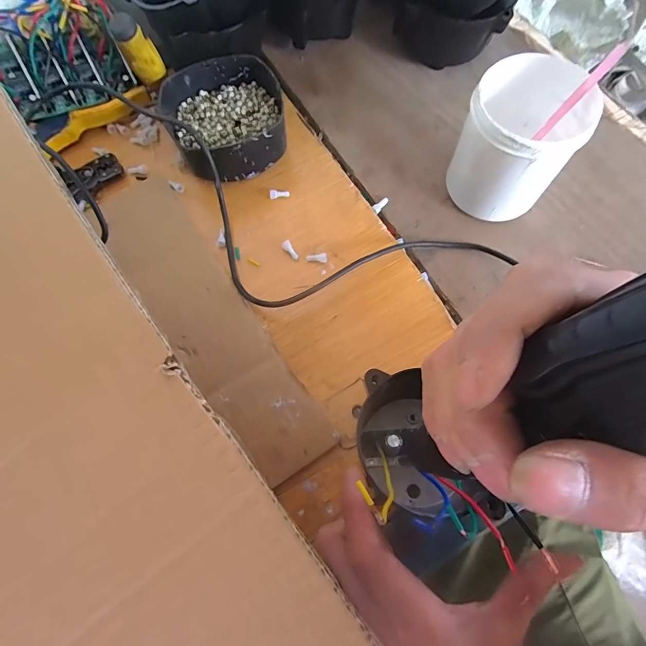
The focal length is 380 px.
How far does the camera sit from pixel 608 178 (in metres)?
0.39

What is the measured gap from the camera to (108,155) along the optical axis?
0.42 metres

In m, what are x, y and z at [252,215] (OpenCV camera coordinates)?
(-0.073, -0.111, 0.387)

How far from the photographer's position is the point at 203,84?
41.0 cm

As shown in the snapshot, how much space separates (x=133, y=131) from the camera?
432mm

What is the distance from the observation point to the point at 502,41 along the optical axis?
458mm

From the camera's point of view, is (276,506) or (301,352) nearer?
(276,506)

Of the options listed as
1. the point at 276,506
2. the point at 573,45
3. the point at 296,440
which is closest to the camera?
the point at 276,506

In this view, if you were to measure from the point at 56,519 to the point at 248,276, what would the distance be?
0.23m

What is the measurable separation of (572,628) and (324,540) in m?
0.34

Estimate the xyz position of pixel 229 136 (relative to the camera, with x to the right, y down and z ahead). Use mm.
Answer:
(-96, -191, 384)

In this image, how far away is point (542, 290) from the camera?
0.11 meters

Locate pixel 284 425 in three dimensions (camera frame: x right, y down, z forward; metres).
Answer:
(-0.032, 0.085, 0.313)

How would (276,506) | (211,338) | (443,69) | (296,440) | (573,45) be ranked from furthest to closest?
(573,45)
(443,69)
(211,338)
(296,440)
(276,506)

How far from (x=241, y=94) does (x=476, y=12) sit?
24.8 centimetres

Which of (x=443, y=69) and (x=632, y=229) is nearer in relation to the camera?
(x=632, y=229)

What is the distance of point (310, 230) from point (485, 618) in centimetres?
32.8

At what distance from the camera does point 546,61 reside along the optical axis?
0.31 m

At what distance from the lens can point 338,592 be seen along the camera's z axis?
0.14 metres

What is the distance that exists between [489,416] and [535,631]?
0.40 m

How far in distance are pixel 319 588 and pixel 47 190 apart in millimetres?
358

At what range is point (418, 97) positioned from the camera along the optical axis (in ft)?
1.45

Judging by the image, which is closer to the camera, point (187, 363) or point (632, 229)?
point (187, 363)
